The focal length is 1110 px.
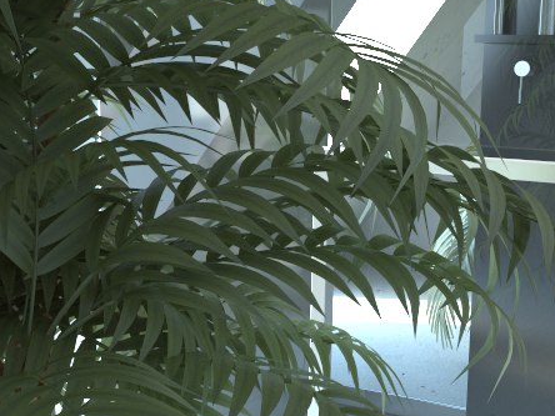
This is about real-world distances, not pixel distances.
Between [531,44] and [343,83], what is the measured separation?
3.28 feet

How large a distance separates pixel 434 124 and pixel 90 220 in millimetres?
1190

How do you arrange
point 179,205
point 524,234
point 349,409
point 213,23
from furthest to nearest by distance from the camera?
point 524,234
point 179,205
point 349,409
point 213,23

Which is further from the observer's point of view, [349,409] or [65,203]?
[65,203]

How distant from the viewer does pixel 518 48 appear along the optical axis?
1838mm

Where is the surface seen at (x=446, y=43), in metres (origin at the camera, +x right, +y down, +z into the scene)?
(0.29, -0.28, 1.90)

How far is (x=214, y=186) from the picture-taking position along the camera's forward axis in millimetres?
808

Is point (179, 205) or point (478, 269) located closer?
point (179, 205)

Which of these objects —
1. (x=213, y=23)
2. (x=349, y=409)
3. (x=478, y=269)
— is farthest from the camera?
(x=478, y=269)

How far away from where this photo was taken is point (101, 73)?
823 millimetres

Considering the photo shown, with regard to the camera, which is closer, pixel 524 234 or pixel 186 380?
pixel 186 380

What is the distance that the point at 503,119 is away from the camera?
1865mm

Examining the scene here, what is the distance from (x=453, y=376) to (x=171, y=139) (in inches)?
28.7

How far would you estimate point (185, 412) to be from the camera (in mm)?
802

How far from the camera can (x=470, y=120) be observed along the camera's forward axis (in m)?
1.89

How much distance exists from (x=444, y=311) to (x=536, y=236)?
0.22 m

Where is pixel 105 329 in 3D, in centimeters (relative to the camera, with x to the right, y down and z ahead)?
(-12, 9, 79)

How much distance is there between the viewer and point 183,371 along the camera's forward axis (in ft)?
2.68

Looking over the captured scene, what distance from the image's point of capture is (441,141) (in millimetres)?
1926

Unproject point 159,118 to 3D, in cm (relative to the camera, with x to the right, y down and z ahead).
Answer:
(-24, -18, 223)

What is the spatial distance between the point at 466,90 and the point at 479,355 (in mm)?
1020

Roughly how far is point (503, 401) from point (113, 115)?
38.5 inches

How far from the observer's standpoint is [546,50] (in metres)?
1.81
